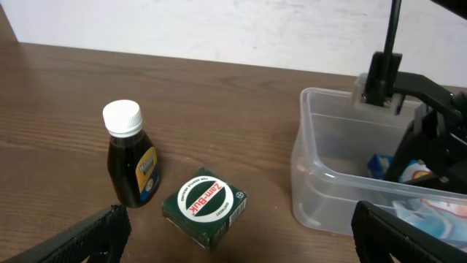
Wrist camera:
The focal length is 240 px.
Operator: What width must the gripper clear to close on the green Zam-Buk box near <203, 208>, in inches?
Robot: About 2.5 inches
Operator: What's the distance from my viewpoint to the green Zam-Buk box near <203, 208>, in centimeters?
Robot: About 23.0 centimeters
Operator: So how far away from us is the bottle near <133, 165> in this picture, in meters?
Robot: About 0.219 meters
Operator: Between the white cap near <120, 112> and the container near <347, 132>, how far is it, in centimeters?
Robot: About 27.4 centimeters
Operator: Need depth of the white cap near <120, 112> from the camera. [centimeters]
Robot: About 20.1 centimeters
